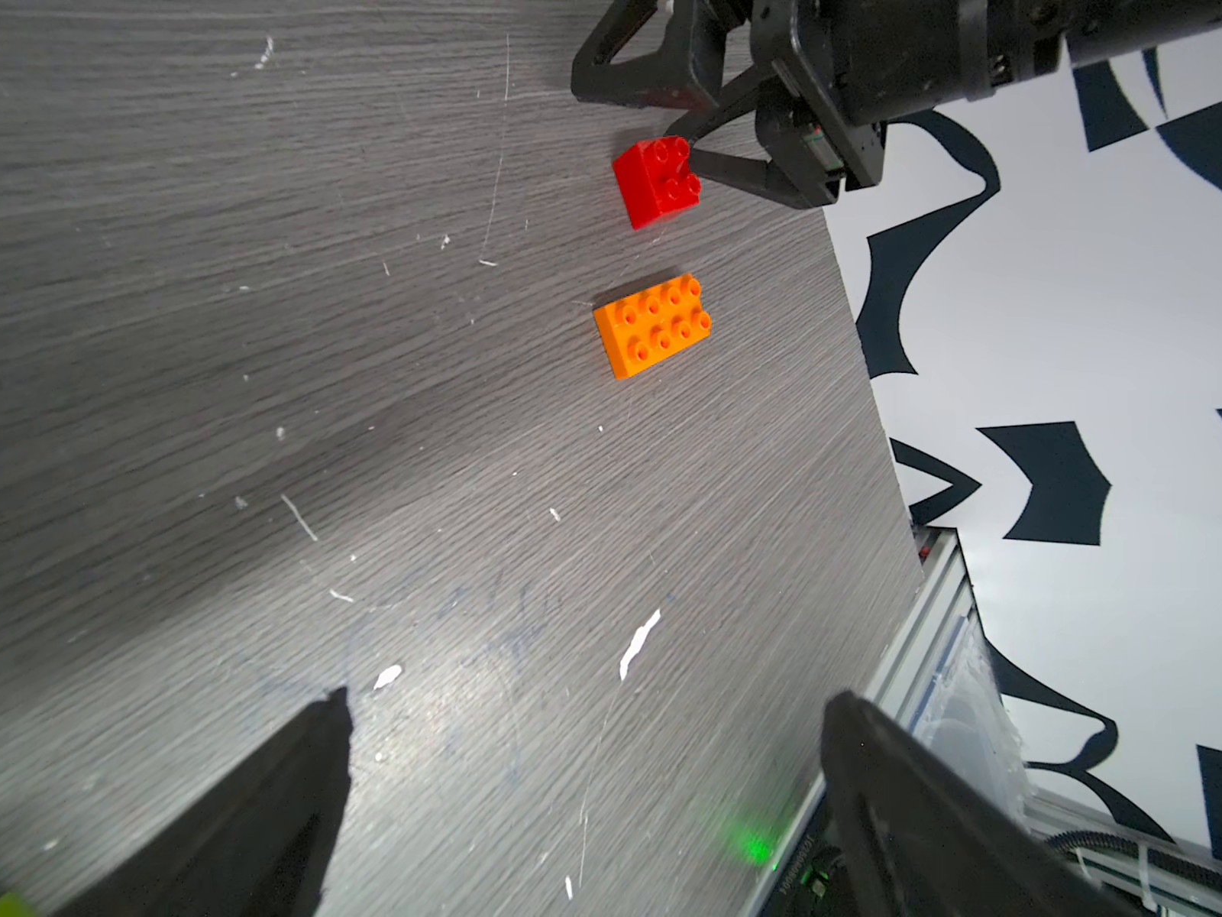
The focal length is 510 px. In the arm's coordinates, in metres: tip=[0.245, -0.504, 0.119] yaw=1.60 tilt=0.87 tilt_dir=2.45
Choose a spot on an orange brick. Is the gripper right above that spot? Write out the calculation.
Orange brick: at (654, 322)
Going straight down, the gripper lands at: (397, 642)
Offset right in the picture: about 0.109 m
Offset up in the picture: about 0.123 m
Picture right, in the arm's axes = (cos(yaw), sin(yaw)) = (cos(1.60), sin(1.60)) = (-0.029, 1.000)
Picture up, in the arm's axes = (-sin(yaw), cos(yaw)) = (-1.000, -0.029)
Move = offset right * picture right + offset up * picture up = 0.109 * (-0.029, 1.000) + 0.123 * (-1.000, -0.029) = (-0.126, 0.105) m
New position = tip + move = (0.245, -0.504) + (-0.126, 0.105) = (0.119, -0.399) m
Length of the move = sqrt((-0.126)^2 + 0.105^2) = 0.164 m
Lined up (within 0.02 m)? 0.164 >= 0.02, so no
